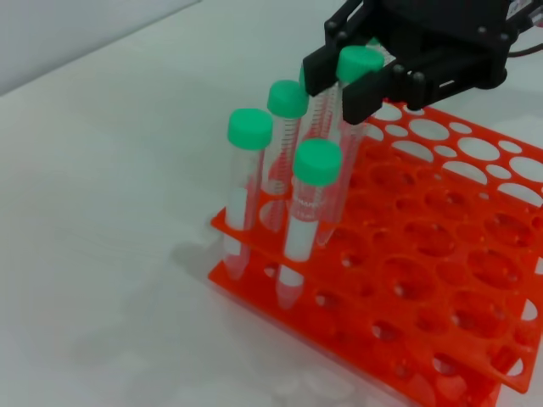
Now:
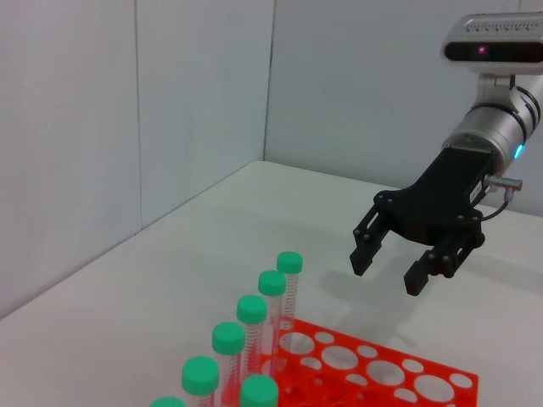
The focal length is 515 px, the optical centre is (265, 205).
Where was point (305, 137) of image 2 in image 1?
out of view
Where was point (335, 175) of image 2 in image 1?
out of view
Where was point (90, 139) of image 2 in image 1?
out of view
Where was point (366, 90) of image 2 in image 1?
out of view
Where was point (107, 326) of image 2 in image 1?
[172, 83]
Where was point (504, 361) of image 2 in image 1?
out of view
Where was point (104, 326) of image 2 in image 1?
[169, 83]
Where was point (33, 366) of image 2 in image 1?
[98, 109]
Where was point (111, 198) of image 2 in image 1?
out of view
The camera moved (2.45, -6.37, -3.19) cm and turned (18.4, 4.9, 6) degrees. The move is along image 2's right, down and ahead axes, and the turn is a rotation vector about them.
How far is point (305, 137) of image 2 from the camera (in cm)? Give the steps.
In image 1: out of view, so can't triangulate
Estimated depth ≈ 96.0 cm
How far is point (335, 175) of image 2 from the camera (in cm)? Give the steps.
In image 1: out of view, so can't triangulate
Estimated depth ≈ 96.3 cm
